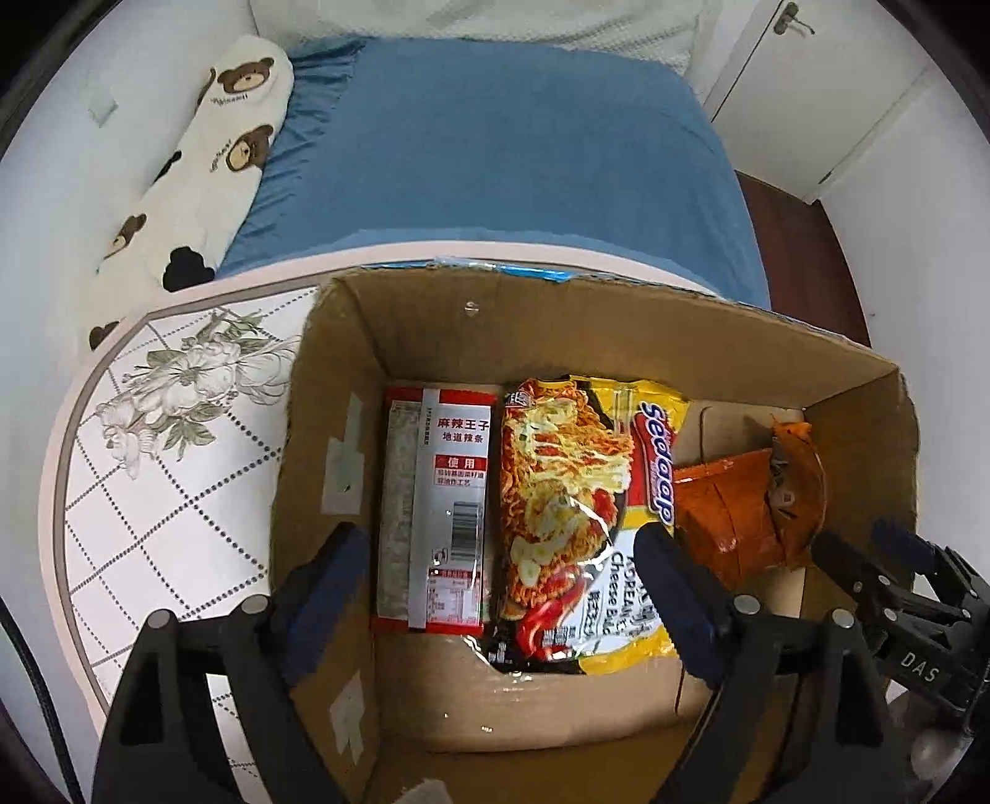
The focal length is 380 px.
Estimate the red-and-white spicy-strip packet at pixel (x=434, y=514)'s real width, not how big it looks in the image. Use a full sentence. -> For the red-and-white spicy-strip packet at pixel (x=434, y=514), the width is 2 inches.
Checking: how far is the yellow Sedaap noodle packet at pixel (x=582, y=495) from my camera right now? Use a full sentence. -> In this image, the depth of the yellow Sedaap noodle packet at pixel (x=582, y=495) is roughly 7 inches.
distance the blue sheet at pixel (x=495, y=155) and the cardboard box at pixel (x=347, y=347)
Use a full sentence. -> The actual distance between the blue sheet and the cardboard box is close to 30 inches.
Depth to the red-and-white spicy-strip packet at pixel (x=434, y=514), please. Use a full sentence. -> Seen from the camera, the red-and-white spicy-strip packet at pixel (x=434, y=514) lies at a depth of 8 inches.
